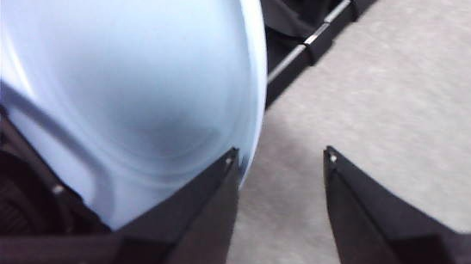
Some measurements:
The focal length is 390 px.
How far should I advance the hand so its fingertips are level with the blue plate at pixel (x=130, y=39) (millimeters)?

47 mm

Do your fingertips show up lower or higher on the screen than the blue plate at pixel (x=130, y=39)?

lower

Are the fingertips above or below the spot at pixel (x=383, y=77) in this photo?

below

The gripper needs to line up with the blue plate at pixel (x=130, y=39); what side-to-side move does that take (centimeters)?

6.1 cm to the left

